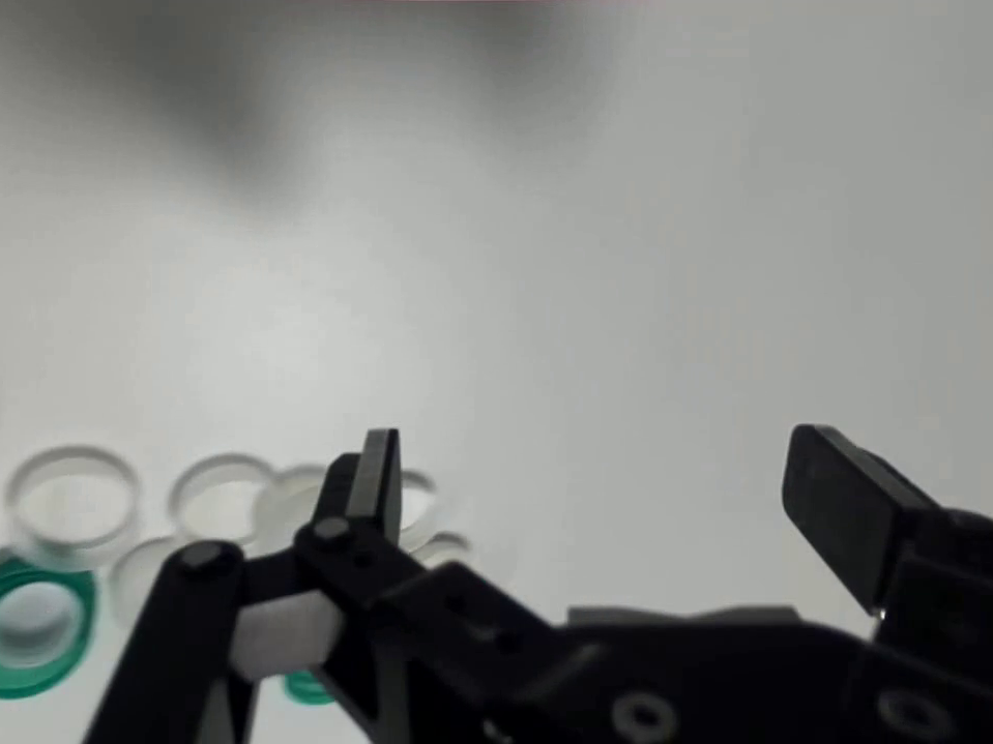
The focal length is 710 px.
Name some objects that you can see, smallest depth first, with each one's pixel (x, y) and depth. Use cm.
1. clear tape roll: [69, 508], 24.4 cm
2. clear tape roll: [132, 578], 25.8 cm
3. clear tape roll: [215, 499], 26.0 cm
4. clear tape roll: [443, 547], 30.6 cm

